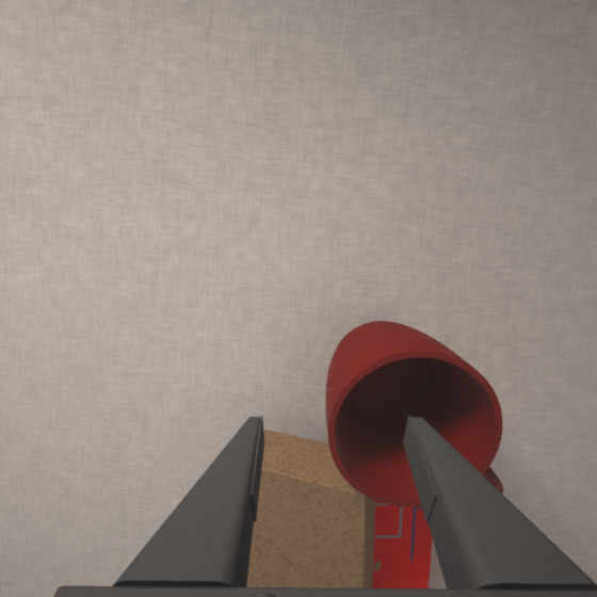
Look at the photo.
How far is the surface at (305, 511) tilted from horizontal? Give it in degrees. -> 21
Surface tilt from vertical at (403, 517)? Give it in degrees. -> 90
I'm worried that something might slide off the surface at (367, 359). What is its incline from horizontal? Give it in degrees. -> 90
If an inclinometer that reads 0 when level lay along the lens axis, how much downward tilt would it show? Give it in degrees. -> 78
